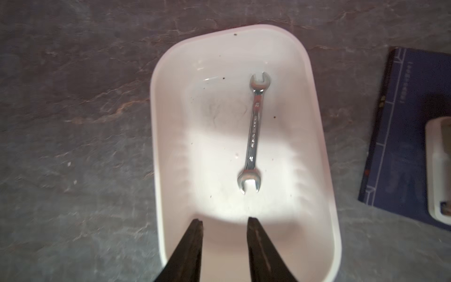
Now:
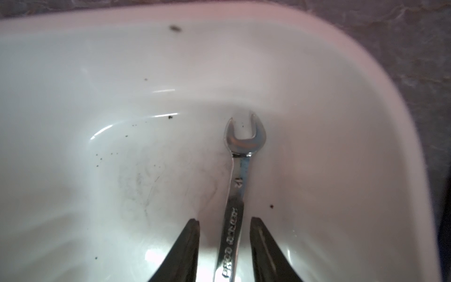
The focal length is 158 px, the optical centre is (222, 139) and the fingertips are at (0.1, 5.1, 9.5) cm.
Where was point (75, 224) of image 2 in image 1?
[182, 126]
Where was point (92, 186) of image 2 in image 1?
[190, 110]
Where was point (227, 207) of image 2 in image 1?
[252, 117]
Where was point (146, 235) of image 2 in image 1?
[214, 132]
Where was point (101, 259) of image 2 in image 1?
[194, 144]
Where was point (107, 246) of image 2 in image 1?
[196, 137]
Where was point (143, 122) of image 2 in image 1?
[211, 80]
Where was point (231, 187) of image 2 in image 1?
[253, 107]
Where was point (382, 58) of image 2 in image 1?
[333, 39]
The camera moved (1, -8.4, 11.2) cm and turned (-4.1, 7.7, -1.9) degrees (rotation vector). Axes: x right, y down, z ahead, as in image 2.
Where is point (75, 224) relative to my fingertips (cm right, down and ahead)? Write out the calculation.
In image 1: (182, 126)
Lens distortion: small
With the camera's turn undone = (182, 126) rotated by (4.1, -7.7, 1.9) degrees = (159, 112)
Parallax in y = 112 - 224 = -112 px
Pixels from centre = 112 - 139 = -27 px
Depth = (focal length * move down - pixels from centre * move ahead) / parallax = (158 * (-8.4) - (-27) * 11.2) / (-112) = (-1327.2 - (-302.4)) / (-112) = -1024.8 / (-112) = 9.2 cm
Right of the camera: about -8.6 cm
Down from the camera: about 4.6 cm
Offset = (right, down, depth) - fingertips = (-8.6, 4.6, 9.2) - (0.1, 5.1, 9.5) = (-8.7, -0.5, -0.3) cm
Would the fingertips close on that exact spot? no
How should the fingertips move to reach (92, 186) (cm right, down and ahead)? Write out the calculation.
In image 1: (190, 110)
Lens distortion: small, but non-square pixels can throw off triangulation
Estimated depth: about 10.0 cm
Right of the camera: about -8.3 cm
Down from the camera: about 2.8 cm
Offset = (right, down, depth) - fingertips = (-8.3, 2.8, 10.0) - (0.1, 5.1, 9.5) = (-8.4, -2.3, 0.5) cm
Would the fingertips close on that exact spot? no
